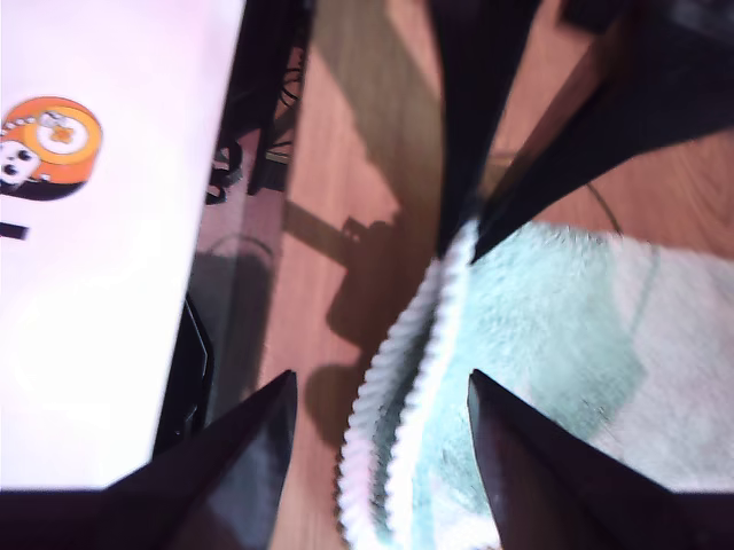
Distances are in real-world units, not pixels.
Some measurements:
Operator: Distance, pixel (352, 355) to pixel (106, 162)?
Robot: About 12.6 cm.
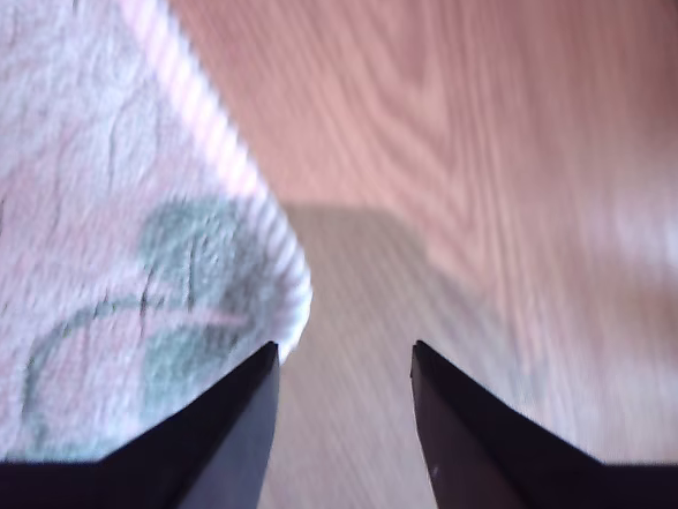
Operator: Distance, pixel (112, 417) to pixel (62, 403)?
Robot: About 1.5 cm.
